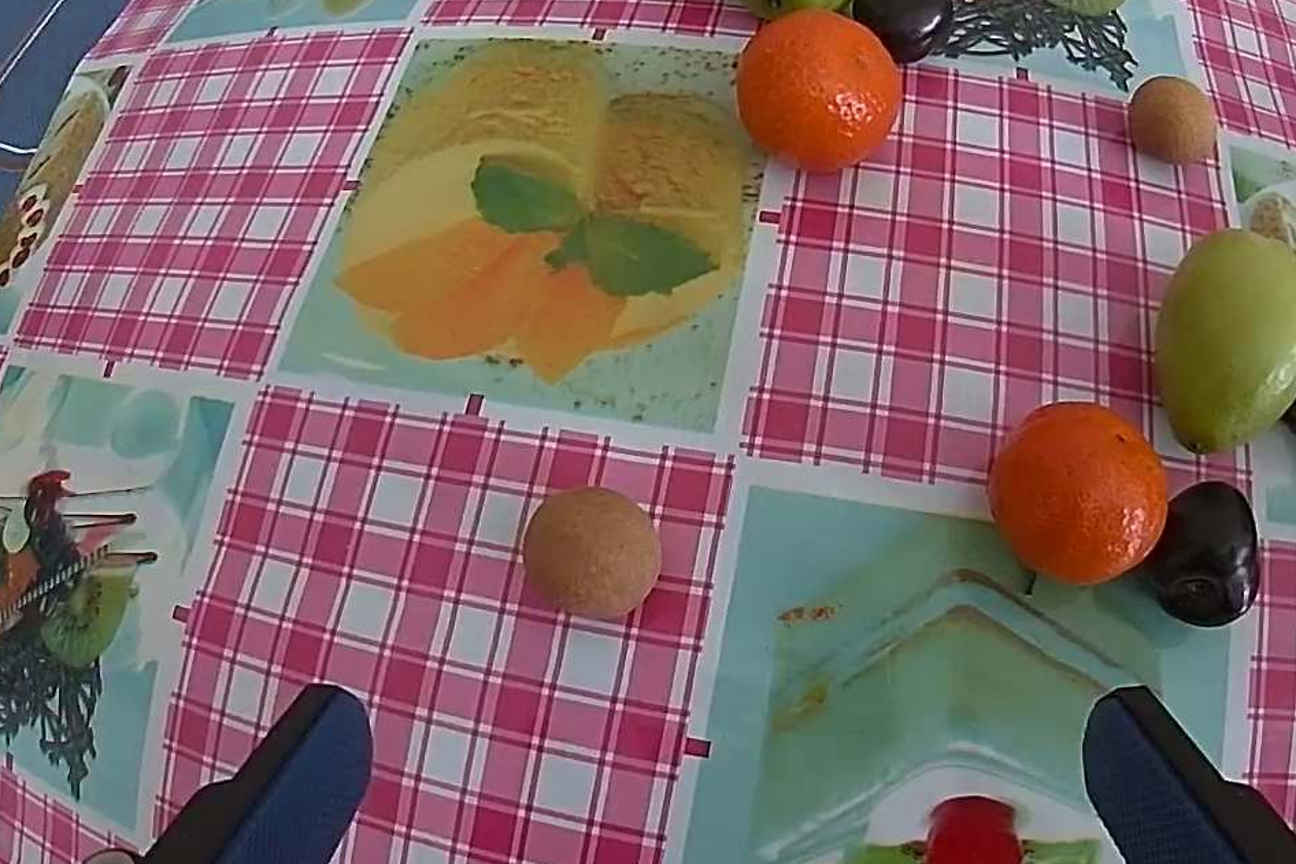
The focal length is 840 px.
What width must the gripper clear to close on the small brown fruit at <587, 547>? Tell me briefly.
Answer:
Measured across, the small brown fruit at <587, 547> comes to 0.027 m.
